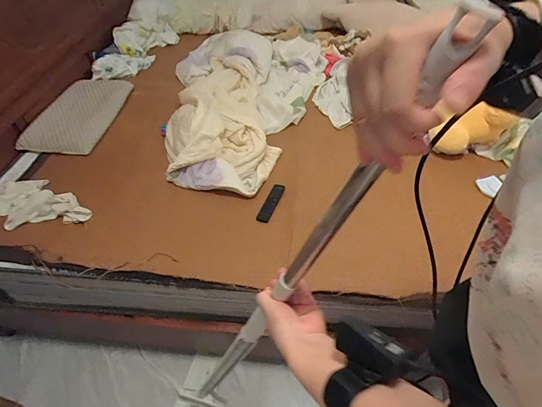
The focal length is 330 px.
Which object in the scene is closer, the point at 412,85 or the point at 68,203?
the point at 412,85

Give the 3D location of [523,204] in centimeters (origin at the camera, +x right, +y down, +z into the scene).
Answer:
(18.1, 0.1, 23.9)

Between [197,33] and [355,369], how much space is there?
1.931 metres

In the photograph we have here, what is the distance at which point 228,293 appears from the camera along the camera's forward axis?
2.807 ft

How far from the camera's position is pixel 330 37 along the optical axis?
1554mm

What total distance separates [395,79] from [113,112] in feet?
5.370

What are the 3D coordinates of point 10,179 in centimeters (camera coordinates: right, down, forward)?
(-84.5, -7.9, 108.2)

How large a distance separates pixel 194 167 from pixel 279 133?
13.86 inches

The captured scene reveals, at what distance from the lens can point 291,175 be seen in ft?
3.553

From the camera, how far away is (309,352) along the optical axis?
0.374 meters

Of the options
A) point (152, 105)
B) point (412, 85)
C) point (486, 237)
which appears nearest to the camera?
point (412, 85)

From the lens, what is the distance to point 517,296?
188mm

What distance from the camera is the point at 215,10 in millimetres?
1848

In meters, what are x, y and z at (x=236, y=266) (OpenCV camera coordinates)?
(-0.088, 0.162, 0.860)

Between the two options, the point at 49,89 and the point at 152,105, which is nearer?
the point at 49,89

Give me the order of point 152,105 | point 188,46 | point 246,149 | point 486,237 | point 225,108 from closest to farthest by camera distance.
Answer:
point 486,237
point 246,149
point 225,108
point 152,105
point 188,46

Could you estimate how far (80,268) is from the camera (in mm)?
890

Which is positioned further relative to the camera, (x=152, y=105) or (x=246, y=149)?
(x=152, y=105)

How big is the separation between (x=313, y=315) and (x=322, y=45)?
4.546 ft

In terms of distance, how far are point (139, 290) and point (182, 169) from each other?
1.261 feet

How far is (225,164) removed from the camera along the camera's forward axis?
1.094 metres

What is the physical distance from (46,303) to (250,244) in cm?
66.9

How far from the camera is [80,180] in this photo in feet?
3.679
